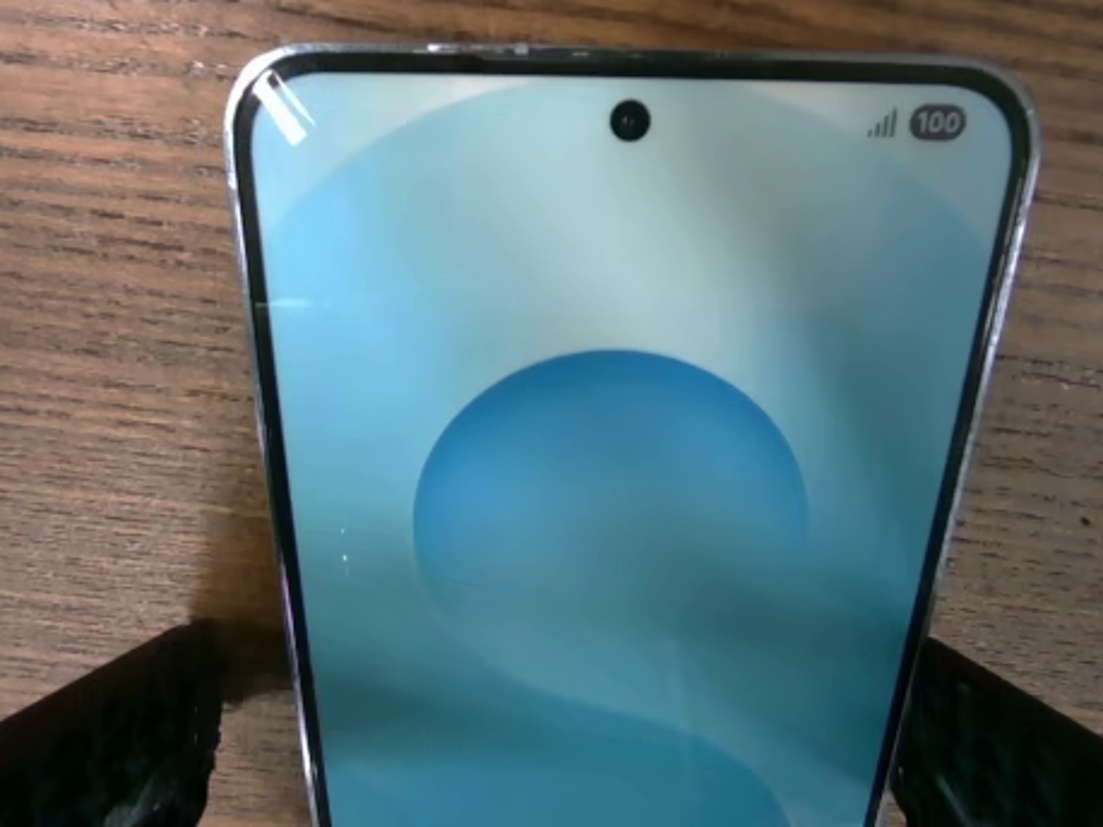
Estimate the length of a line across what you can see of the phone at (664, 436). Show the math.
Real size ≈ 7.0 cm
Edge pixels: (263, 436), (969, 436)
Apparent size = 969 - 263 = 706 px
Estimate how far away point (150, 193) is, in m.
0.077
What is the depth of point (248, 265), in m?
0.071
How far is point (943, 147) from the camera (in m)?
0.067
